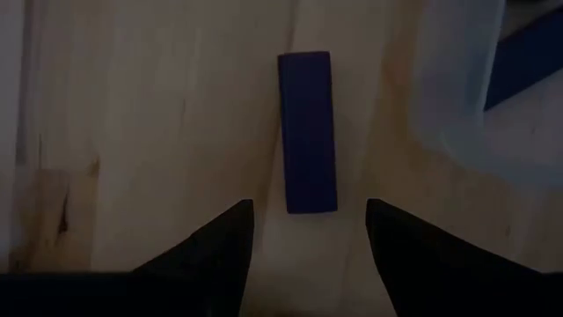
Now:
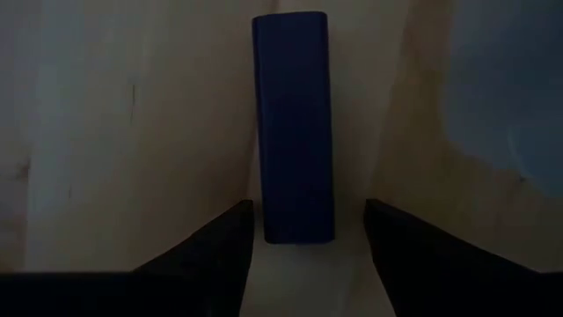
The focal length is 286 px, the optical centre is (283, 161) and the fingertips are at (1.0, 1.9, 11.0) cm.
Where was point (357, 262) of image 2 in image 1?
[355, 226]
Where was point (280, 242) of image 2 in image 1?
[296, 213]
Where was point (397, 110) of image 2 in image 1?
[379, 117]
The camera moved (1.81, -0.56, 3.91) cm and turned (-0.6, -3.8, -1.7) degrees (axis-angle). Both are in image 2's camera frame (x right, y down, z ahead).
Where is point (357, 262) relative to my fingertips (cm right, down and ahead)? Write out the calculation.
In image 1: (355, 226)
Lens distortion: small
With the camera's turn undone = (355, 226) rotated by (0.6, 3.8, 1.7) degrees = (373, 226)
Disparity in y = 226 - 262 = -36 px
Pixels from centre = 226 - 161 = 65 px
Depth = (focal length * move down - pixels from centre * move ahead) / disparity = (286 * (-0.56) - 65 * 3.91) / (-36) = (-160.16 - 254.15) / (-36) = -414.31 / (-36) = 11.5 cm
Right of the camera = (x - centre x) * depth / focal length = (357 - 283) * 11.5 / 286 = 3.0 cm
Down from the camera = (y - centre y) * depth / focal length = (262 - 161) * 11.5 / 286 = 4.1 cm
From the fingertips = (right, down, depth) - fingertips = (3.0, 4.1, 11.5) - (1.0, 1.9, 11.0) = (2.0, 2.2, 0.5) cm
If I closed now, would that point be between the fingertips? no
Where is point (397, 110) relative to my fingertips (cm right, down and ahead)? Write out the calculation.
In image 1: (379, 117)
Lens distortion: small
With the camera's turn undone = (379, 117) rotated by (0.6, 3.8, 1.7) degrees = (402, 116)
Disparity in y = 116 - 110 = 6 px, too small to triangulate
Depth ~ 10.4 cm
Right of the camera = (x - centre x) * depth / focal length = (397 - 283) * 10.4 / 286 = 4.1 cm
Down from the camera = (y - centre y) * depth / focal length = (110 - 161) * 10.4 / 286 = -1.9 cm
From the fingertips = (right, down, depth) - fingertips = (4.1, -1.9, 10.4) - (1.0, 1.9, 11.0) = (3.1, -3.8, -0.6) cm
If I closed now, would that point be between the fingertips? no
